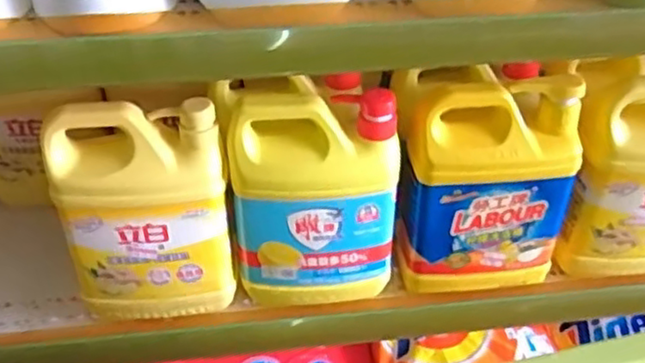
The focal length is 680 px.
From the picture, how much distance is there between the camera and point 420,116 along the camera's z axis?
1.918ft

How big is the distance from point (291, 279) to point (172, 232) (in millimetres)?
123

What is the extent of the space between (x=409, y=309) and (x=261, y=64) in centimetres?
32.5

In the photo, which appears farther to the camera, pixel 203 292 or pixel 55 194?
pixel 203 292

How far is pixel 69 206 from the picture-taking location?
0.561m

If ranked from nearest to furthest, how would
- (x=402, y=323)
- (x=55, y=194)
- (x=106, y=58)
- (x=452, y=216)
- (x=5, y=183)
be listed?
(x=106, y=58)
(x=55, y=194)
(x=452, y=216)
(x=402, y=323)
(x=5, y=183)

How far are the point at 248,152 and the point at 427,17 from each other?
0.183 m

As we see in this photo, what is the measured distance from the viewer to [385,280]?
66.2 centimetres

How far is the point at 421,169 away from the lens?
0.592 meters

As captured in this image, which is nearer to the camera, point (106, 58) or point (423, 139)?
point (106, 58)

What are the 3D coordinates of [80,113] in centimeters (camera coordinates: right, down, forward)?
(-19.4, -5.5, 54.3)

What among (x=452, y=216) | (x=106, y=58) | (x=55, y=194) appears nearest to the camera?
(x=106, y=58)

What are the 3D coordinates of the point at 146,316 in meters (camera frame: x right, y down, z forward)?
(-0.167, 0.128, 0.644)

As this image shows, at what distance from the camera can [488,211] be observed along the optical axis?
0.621 metres

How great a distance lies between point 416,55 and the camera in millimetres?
481

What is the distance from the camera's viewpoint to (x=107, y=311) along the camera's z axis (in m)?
0.645

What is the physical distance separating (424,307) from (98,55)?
0.400 meters

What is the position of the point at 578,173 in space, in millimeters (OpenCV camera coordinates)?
(234, -7, 620)

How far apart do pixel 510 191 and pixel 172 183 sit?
11.69 inches

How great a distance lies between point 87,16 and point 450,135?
304 mm

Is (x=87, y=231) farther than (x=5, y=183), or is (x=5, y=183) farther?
(x=5, y=183)

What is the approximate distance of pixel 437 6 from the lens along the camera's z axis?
468 millimetres

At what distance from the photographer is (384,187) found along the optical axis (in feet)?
1.911
